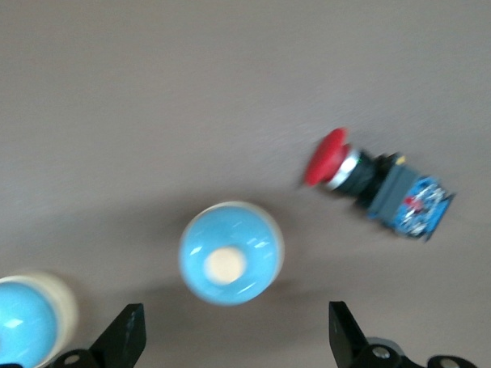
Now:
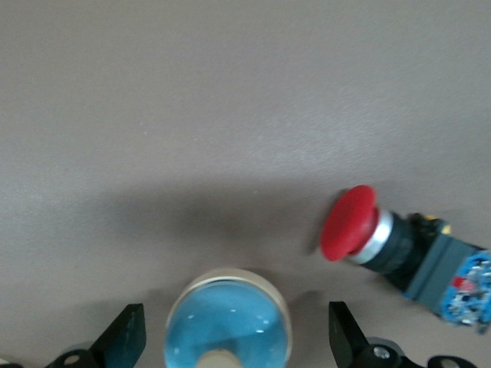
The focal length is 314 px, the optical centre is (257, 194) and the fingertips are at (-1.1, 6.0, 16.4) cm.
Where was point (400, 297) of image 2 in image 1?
[367, 223]
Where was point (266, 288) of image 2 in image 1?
[263, 214]
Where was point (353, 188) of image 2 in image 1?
[330, 133]
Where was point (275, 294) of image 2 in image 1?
[270, 219]
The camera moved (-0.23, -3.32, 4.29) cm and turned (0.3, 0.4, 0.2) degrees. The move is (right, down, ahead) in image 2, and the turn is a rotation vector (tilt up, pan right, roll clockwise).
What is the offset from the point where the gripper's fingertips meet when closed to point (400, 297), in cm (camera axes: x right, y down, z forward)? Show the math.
Match in image 1: (367, 223)
Lens distortion: small
Without the rotation = (367, 223) rotated by (-0.3, -0.4, -0.2) degrees = (365, 224)
Disparity in y = 224 - 297 = -73 px
Pixels from centre = 224 - 194 = 30 px
Depth = (focal length * move down - pixels from centre * move ahead) / disparity = (314 * (-3.32) - 30 * 4.29) / (-73) = (-1042.48 - 128.7) / (-73) = -1171.18 / (-73) = 16.0 cm
Right of the camera = (x - centre x) * depth / focal length = (400 - 257) * 16.0 / 314 = 7.3 cm
Down from the camera = (y - centre y) * depth / focal length = (297 - 194) * 16.0 / 314 = 5.2 cm
Offset = (right, down, depth) - fingertips = (7.3, 5.2, 16.0) - (-1.1, 6.0, 16.4) = (8.4, -0.8, -0.4) cm
Would the fingertips close on that exact spot? no
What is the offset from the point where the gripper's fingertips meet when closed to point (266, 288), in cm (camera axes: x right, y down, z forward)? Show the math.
Match in image 1: (263, 214)
Lens distortion: small
Without the rotation = (263, 214) rotated by (-0.3, -0.4, -0.2) degrees = (261, 216)
Disparity in y = 216 - 288 = -72 px
Pixels from centre = 216 - 194 = 22 px
Depth = (focal length * move down - pixels from centre * move ahead) / disparity = (314 * (-3.32) - 22 * 4.29) / (-72) = (-1042.48 - 94.38) / (-72) = -1136.86 / (-72) = 15.8 cm
Right of the camera = (x - centre x) * depth / focal length = (266 - 257) * 15.8 / 314 = 0.5 cm
Down from the camera = (y - centre y) * depth / focal length = (288 - 194) * 15.8 / 314 = 4.7 cm
Offset = (right, down, depth) - fingertips = (0.5, 4.7, 15.8) - (-1.1, 6.0, 16.4) = (1.6, -1.3, -0.6) cm
Would the fingertips close on that exact spot? maybe
